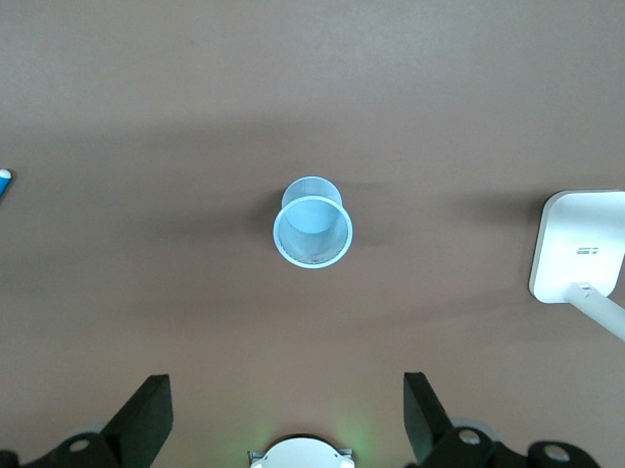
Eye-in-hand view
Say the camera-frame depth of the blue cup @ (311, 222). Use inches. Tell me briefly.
The blue cup @ (311, 222) is at a depth of 21.3 inches.
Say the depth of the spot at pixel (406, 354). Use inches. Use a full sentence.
The spot at pixel (406, 354) is at a depth of 24.8 inches.
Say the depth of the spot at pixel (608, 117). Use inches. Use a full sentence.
The spot at pixel (608, 117) is at a depth of 19.5 inches.
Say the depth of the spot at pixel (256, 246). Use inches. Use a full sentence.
The spot at pixel (256, 246) is at a depth of 22.1 inches.
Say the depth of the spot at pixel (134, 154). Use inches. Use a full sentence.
The spot at pixel (134, 154) is at a depth of 20.3 inches.
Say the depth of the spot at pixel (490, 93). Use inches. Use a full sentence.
The spot at pixel (490, 93) is at a depth of 19.2 inches.
